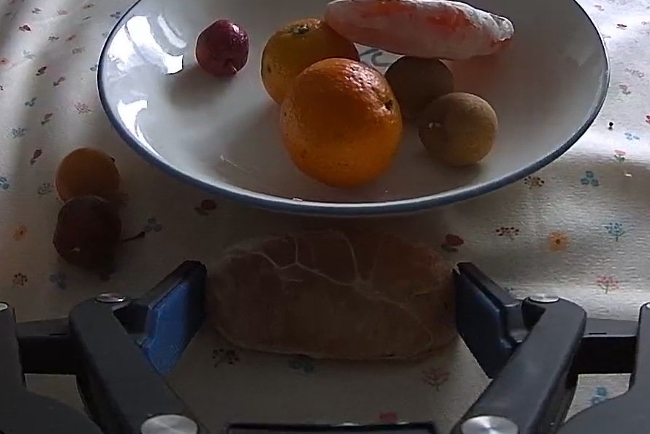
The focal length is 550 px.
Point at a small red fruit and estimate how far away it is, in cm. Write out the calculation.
Position in the image: (224, 46)
Endpoints: (222, 19), (222, 75)
Apparent size = 75 - 19 = 56 px
True size ≈ 2.5 cm
Distance from the camera = focal length * true size / apparent size = 550 * 2.5 / 56 = 24.6 cm
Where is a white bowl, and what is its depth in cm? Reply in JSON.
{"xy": [207, 129], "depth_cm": 21.5}
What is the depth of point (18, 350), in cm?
7.2
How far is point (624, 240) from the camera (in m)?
0.170
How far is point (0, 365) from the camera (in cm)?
6.6
